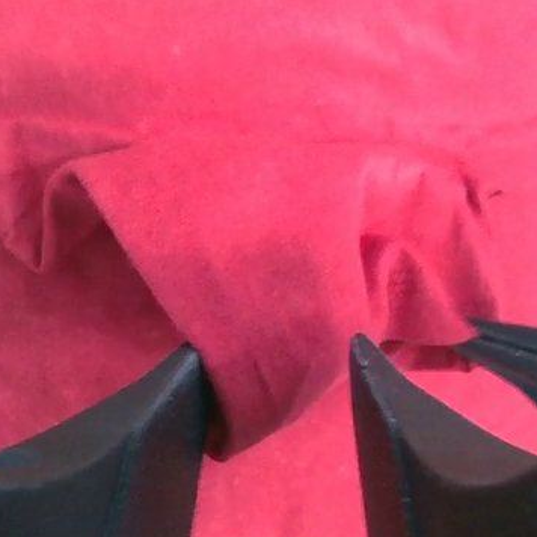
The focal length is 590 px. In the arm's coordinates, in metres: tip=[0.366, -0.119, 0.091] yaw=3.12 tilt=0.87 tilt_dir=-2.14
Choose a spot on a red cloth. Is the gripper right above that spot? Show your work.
Red cloth: pixel (42, 85)
Going straight down, the gripper lands at: (256, 333)
Offset right in the image ≈ -0.041 m
Offset up in the image ≈ 0.069 m
Image right, in the arm's axes = (cos(yaw), sin(yaw)) = (cos(3.12), sin(3.12)) = (-1.000, 0.022)
Image up, in the arm's axes = (-sin(yaw), cos(yaw)) = (-0.022, -1.000)
Move = offset right · image right + offset up · image up = -0.041 · (-1.000, 0.022) + 0.069 · (-0.022, -1.000) = (0.039, -0.070) m
Goal = tip + move = (0.366, -0.119) + (0.039, -0.070) = (0.405, -0.189) m
Distance to move = √(0.039² + (-0.070)²) = 0.080 m
Lined up (within 0.02 m)? 0.080 ≥ 0.02, so no
